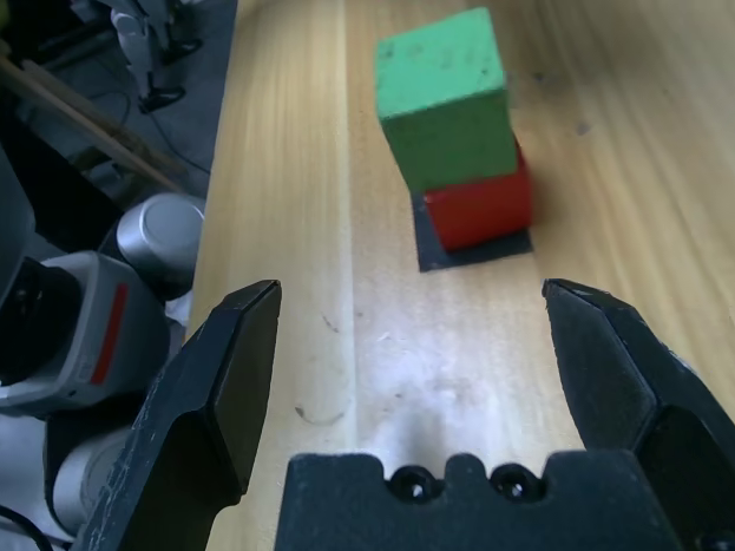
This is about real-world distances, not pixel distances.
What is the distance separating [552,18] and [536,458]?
23.4 centimetres

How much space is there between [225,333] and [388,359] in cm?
10.9

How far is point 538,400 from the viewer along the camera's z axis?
0.167m

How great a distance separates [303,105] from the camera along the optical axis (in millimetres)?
289

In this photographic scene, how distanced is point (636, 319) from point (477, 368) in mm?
92

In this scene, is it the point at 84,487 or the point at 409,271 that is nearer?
the point at 409,271

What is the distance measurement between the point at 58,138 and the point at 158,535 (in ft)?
7.693

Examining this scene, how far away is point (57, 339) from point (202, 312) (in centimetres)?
20.6

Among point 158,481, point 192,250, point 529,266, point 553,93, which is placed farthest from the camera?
point 192,250

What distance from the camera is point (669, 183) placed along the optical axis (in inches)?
7.53

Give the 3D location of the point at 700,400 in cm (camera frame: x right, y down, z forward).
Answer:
(5.5, 2.1, 7.7)

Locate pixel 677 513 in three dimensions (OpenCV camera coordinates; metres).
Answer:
(0.051, 0.039, 0.075)

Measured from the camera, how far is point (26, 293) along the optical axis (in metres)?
0.350

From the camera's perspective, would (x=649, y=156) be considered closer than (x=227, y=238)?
Yes

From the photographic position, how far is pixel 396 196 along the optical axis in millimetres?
234

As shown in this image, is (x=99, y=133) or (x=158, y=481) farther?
(x=99, y=133)

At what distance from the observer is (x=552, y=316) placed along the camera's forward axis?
0.117 meters

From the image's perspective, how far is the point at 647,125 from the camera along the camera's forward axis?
0.208 meters

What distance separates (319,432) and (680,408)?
0.455 feet

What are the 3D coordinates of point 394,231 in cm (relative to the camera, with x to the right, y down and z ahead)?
(1.3, -2.1, 22.4)

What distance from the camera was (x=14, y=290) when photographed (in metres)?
0.343

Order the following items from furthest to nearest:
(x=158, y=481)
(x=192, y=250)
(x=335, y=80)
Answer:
(x=192, y=250), (x=335, y=80), (x=158, y=481)

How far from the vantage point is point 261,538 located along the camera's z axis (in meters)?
0.174
